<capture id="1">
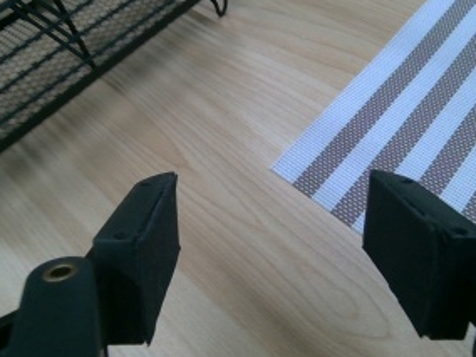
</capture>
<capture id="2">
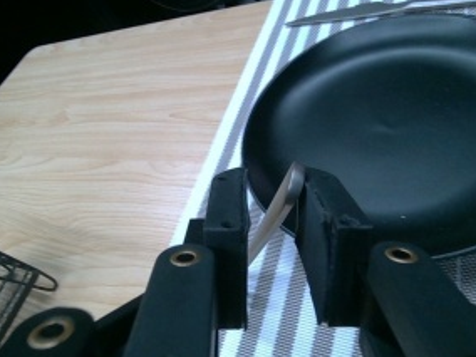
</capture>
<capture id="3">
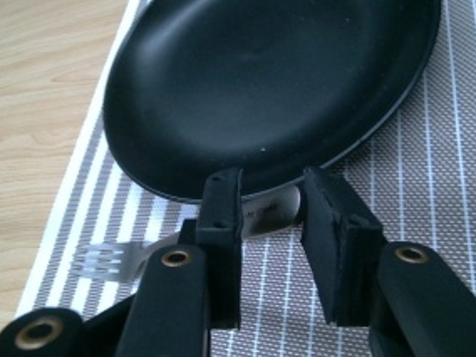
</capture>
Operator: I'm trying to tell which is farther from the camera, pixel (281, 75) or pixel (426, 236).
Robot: Pixel (281, 75)
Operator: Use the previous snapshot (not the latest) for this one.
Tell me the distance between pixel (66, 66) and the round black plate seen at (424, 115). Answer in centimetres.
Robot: 51.5 centimeters
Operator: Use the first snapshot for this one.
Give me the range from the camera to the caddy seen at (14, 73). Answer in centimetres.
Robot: 22.7 centimeters
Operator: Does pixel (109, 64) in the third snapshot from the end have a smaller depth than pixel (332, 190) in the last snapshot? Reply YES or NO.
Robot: NO
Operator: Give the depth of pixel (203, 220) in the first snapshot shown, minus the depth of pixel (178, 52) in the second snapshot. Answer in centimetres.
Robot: -27.6 centimeters
